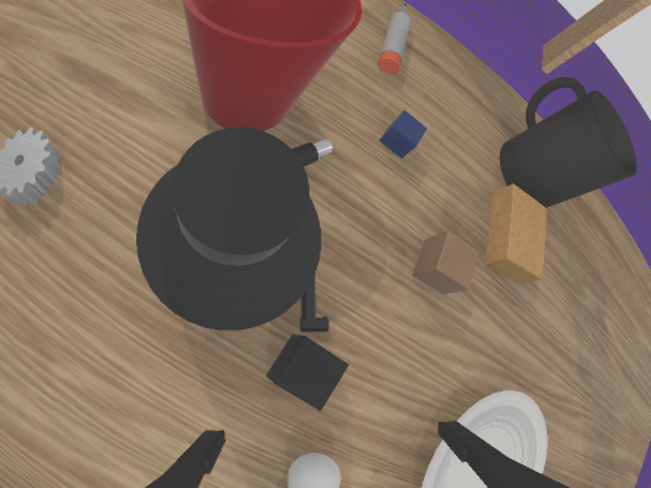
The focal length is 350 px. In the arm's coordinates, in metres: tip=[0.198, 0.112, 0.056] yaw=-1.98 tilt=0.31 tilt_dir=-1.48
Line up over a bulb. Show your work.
Bulb: at (310, 485)
Where the gripper would land: (299, 407)
Error right in the picture ~ -0.003 m
Error up in the picture ~ -0.038 m
Picture right, in the arm's axes = (cos(yaw), sin(yaw)) = (cos(-1.98), sin(-1.98)) = (-0.398, -0.917)
Picture up, in the arm's axes = (-sin(yaw), cos(yaw)) = (0.917, -0.398)
Move = error right * picture right + error up * picture up = -0.003 * (-0.398, -0.917) + (-0.038) * (0.917, -0.398) = (-0.034, 0.018) m
Goal = tip + move = (0.198, 0.112) + (-0.034, 0.018) = (0.164, 0.130) m
Length of the move = sqrt((-0.034)**2 + 0.018**2) = 0.038 m
Lined up before the move (within 0.02 m)? 0.038 >= 0.02, so no
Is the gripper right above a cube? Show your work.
Cube: at (446, 263)
Where the gripper would land: (299, 407)
Error right in the picture ~ 0.088 m
Error up in the picture ~ 0.085 m
Picture right, in the arm's axes = (cos(yaw), sin(yaw)) = (cos(-1.98), sin(-1.98)) = (-0.398, -0.917)
Picture up, in the arm's axes = (-sin(yaw), cos(yaw)) = (0.917, -0.398)
Move = error right * picture right + error up * picture up = 0.088 * (-0.398, -0.917) + 0.085 * (0.917, -0.398) = (0.043, -0.115) m
Goal = tip + move = (0.198, 0.112) + (0.043, -0.115) = (0.241, -0.003) m
Length of the move = sqrt(0.043**2 + (-0.115)**2) = 0.123 m
Lined up (within 0.02 m)? 0.123 >= 0.02, so no
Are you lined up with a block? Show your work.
Block: at (307, 371)
Where the gripper would land: (299, 407)
Error right in the picture ~ -0.004 m
Error up in the picture ~ 0.026 m
Picture right, in the arm's axes = (cos(yaw), sin(yaw)) = (cos(-1.98), sin(-1.98)) = (-0.398, -0.917)
Picture up, in the arm's axes = (-sin(yaw), cos(yaw)) = (0.917, -0.398)
Move = error right * picture right + error up * picture up = -0.004 * (-0.398, -0.917) + 0.026 * (0.917, -0.398) = (0.025, -0.007) m
Goal = tip + move = (0.198, 0.112) + (0.025, -0.007) = (0.223, 0.105) m
Length of the move = sqrt(0.025**2 + (-0.007)**2) = 0.026 m
Lined up (within 0.02 m)? 0.026 >= 0.02, so no
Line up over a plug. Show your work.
Plug: at (313, 151)
Where the gripper would land: (299, 407)
Error right in the picture ~ 0.007 m
Error up in the picture ~ 0.155 m
Picture right, in the arm's axes = (cos(yaw), sin(yaw)) = (cos(-1.98), sin(-1.98)) = (-0.398, -0.917)
Picture up, in the arm's axes = (-sin(yaw), cos(yaw)) = (0.917, -0.398)
Move = error right * picture right + error up * picture up = 0.007 * (-0.398, -0.917) + 0.155 * (0.917, -0.398) = (0.139, -0.068) m
Goal = tip + move = (0.198, 0.112) + (0.139, -0.068) = (0.337, 0.044) m
Length of the move = sqrt(0.139**2 + (-0.068)**2) = 0.155 m
Lined up before the move (within 0.02 m)? 0.155 >= 0.02, so no
